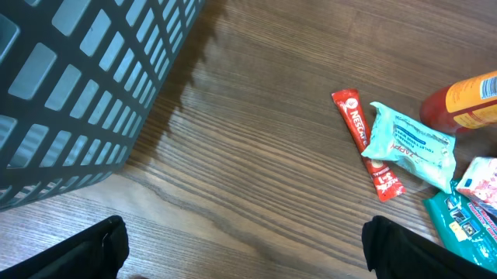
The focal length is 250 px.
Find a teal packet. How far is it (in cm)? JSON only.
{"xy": [408, 143], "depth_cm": 30.3}
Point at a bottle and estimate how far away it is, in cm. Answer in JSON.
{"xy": [460, 108], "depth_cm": 28.3}
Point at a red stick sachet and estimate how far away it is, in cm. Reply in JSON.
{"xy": [389, 186], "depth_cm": 31.7}
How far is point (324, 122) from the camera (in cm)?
33.7
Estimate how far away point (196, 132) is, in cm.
32.5
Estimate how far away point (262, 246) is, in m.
0.308
